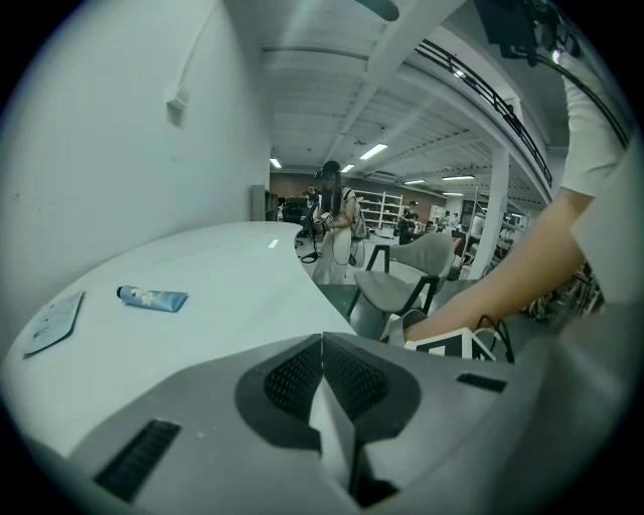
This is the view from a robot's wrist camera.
need distance the spot at (252, 180) to the spot at (215, 209)
Answer in meters.
=> 0.77 meters.
Depth estimate for the spot at (215, 209), please. Answer in meters.
=> 0.82 meters.
Not the pixel distance, the real one: how far is the spot at (449, 192) from the spot at (410, 180)? Answer in meters.
=> 1.58 meters.
Determine the distance from the spot at (385, 144) to the spot at (196, 354). Answer in meters.
=> 3.69 meters.
Can you tell how far the spot at (385, 144) is from the camera? Answer in meters.
=> 2.50 meters.
What is the depth value of the spot at (410, 180)? Answer in meters.
=> 4.32 meters.
So is the spot at (449, 192) further from the camera than 10 meters, would you say?
=> No.
